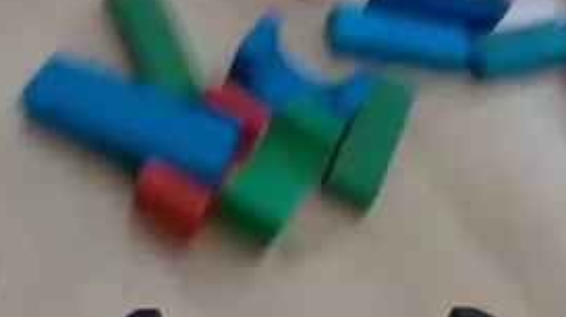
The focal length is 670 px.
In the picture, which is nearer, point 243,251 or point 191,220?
point 191,220

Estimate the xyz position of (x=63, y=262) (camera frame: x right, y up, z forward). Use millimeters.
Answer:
(-88, -41, 264)

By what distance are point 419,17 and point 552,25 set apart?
8.6cm

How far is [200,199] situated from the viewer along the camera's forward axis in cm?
26.2

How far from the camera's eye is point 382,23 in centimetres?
36.3

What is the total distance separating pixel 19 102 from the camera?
29.6 cm

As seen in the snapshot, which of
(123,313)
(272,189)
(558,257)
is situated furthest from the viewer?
(558,257)

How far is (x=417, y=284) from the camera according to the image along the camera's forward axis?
30.3 centimetres

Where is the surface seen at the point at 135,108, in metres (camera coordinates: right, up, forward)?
(-0.062, 0.020, 0.284)

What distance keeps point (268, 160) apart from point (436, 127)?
10.6cm

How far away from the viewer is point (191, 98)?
306 millimetres

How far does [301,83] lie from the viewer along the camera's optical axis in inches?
13.04

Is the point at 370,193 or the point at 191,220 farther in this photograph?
the point at 370,193

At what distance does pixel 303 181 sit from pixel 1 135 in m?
0.132

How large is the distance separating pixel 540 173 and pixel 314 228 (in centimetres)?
13.5

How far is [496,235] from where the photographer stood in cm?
33.1

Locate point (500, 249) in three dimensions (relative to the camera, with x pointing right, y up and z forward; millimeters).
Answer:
(104, -44, 326)

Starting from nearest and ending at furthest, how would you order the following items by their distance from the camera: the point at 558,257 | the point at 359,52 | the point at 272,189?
the point at 272,189, the point at 558,257, the point at 359,52

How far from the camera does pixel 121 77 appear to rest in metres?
0.319

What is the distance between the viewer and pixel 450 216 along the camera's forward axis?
1.079 feet

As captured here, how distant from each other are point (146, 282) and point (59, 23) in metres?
0.137

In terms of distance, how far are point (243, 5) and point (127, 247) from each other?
0.154 m

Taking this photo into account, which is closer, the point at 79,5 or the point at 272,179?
the point at 272,179
